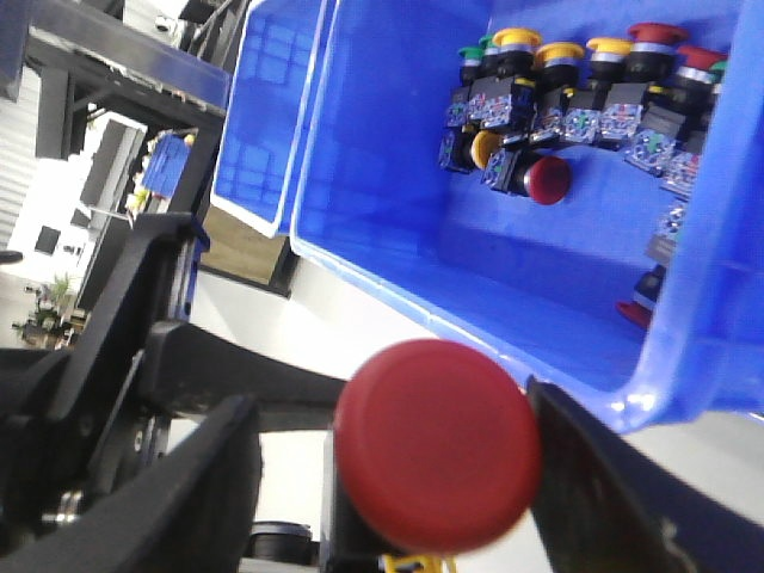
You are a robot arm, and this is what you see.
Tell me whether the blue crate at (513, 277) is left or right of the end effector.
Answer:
Right.
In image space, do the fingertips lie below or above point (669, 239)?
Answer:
Below.
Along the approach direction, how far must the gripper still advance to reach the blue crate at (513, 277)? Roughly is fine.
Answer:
38 centimeters.
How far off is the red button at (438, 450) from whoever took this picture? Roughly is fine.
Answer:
10 centimeters.
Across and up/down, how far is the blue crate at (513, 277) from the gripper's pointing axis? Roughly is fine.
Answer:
11 centimeters right, 11 centimeters down.
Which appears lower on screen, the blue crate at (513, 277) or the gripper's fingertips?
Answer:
The gripper's fingertips.
